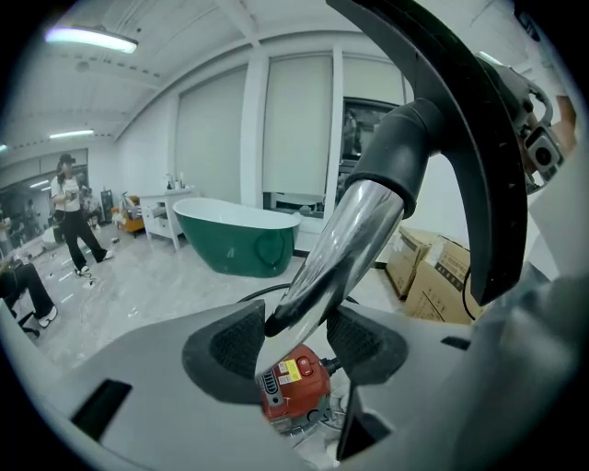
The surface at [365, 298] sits 1.06 m from the camera.
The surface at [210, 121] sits 1.48 m from the camera.
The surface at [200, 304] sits 0.86 m from the camera.
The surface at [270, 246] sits 1.11 m from the camera.
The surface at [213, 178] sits 1.75 m from the camera.
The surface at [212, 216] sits 1.43 m from the camera.
